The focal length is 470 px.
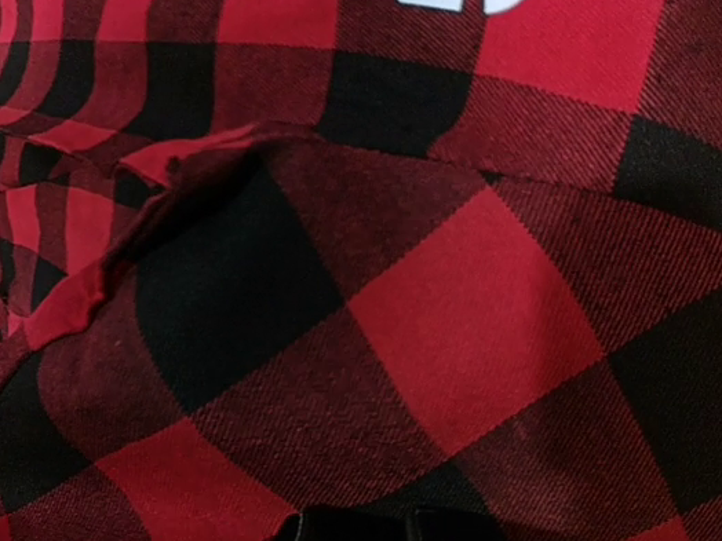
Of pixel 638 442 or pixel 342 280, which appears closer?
pixel 638 442

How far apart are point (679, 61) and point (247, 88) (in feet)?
0.36

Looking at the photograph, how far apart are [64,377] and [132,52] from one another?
0.12 meters

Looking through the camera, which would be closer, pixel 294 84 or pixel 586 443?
pixel 586 443

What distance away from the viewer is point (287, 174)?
0.350 ft

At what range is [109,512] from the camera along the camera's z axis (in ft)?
0.38

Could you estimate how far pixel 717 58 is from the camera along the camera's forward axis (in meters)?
0.07

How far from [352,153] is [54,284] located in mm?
165

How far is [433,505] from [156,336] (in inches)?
3.10

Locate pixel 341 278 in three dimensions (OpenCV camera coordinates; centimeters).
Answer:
(-0.4, 0.2, 9.9)

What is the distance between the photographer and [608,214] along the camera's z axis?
3.03 inches

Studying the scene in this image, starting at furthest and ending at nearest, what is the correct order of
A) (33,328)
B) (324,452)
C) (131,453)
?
(33,328)
(131,453)
(324,452)

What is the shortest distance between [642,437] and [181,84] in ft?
0.51

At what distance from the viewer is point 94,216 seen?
16.2cm

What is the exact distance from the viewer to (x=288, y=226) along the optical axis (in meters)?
0.10

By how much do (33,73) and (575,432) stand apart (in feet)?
0.87

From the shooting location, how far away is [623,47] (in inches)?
2.96

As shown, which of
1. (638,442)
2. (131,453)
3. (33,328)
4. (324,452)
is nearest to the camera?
(638,442)

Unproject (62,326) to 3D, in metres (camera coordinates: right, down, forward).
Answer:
(-0.099, 0.018, 0.134)

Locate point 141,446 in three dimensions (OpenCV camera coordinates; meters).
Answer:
(-0.060, 0.048, 0.113)

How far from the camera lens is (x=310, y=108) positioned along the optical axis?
117 mm

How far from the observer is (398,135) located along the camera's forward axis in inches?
4.25

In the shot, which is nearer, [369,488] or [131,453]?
[369,488]
